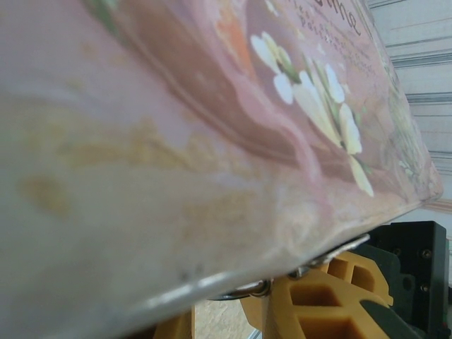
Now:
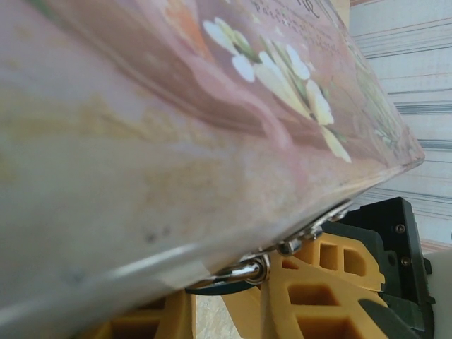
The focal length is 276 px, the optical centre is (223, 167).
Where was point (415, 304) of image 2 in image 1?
moved
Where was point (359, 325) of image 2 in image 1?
on the gripper
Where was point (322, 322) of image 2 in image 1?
on the gripper
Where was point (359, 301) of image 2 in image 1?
on the gripper
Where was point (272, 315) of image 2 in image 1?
on the gripper
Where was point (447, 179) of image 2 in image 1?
out of view
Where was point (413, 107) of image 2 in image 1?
[436, 57]
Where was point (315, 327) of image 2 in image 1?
on the gripper
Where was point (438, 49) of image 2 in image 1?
out of view
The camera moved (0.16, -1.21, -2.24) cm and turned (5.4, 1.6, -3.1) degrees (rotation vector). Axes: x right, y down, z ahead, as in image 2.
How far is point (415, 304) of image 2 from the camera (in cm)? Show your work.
Same point in image 1: it moved, so can't triangulate
Depth by eye ~ 11.4 cm
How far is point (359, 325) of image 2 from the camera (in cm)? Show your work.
Same point in image 1: it moves with the camera, so can't triangulate
Depth by eye ~ 5.4 cm
